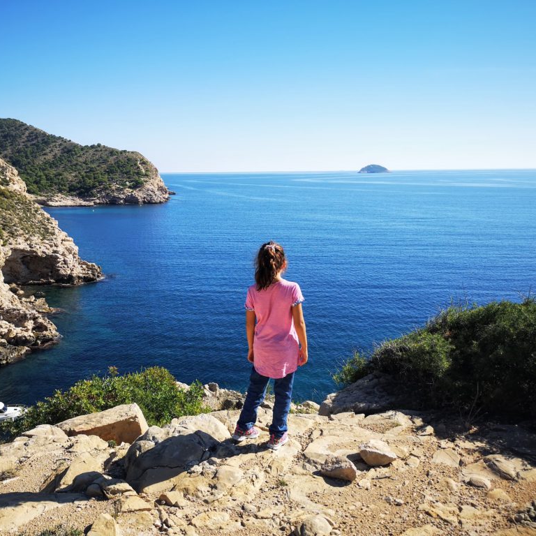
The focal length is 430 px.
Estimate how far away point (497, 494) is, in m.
5.277
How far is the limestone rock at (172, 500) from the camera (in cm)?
541.0
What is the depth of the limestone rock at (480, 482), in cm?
554.3
